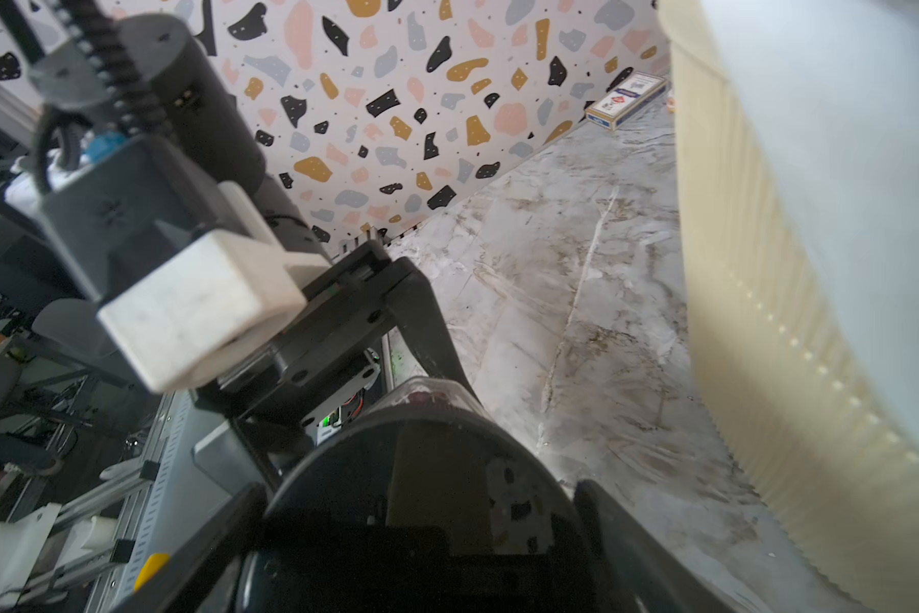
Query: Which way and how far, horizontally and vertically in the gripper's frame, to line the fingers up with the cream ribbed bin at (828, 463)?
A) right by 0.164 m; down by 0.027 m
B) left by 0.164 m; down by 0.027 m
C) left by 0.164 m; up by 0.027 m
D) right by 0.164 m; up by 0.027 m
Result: A
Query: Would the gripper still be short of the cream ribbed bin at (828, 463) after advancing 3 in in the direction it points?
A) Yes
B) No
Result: B
